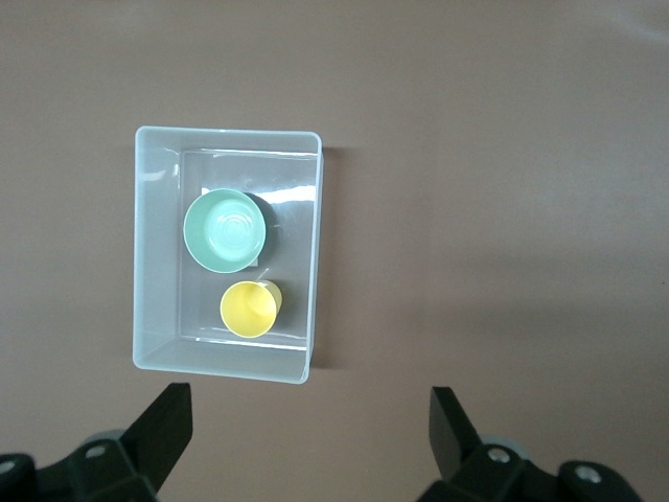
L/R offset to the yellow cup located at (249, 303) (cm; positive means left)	11.7
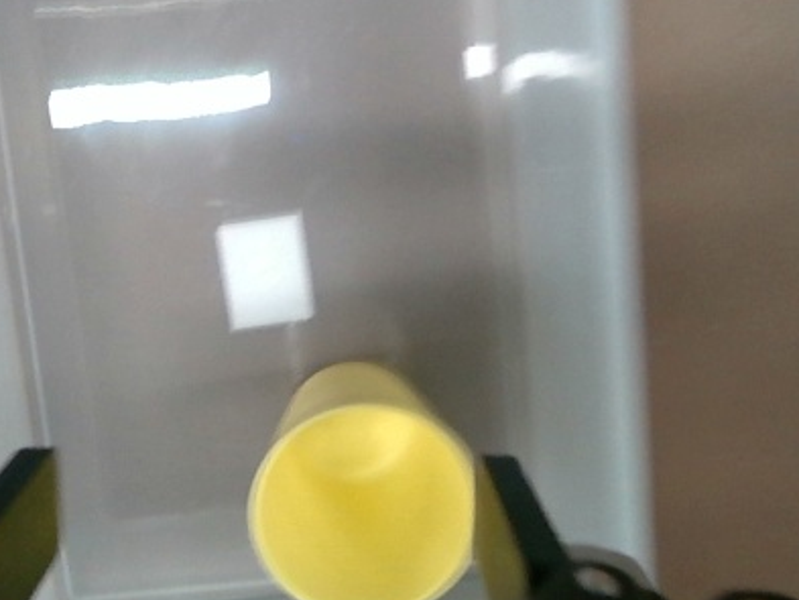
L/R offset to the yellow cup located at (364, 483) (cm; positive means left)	-3.0
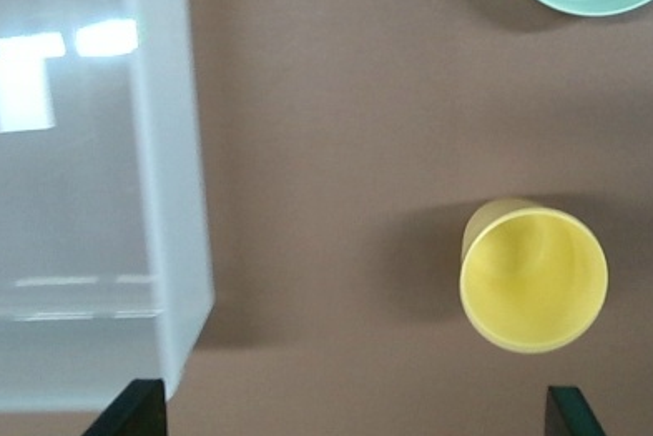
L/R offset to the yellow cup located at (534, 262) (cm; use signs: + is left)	-9.8
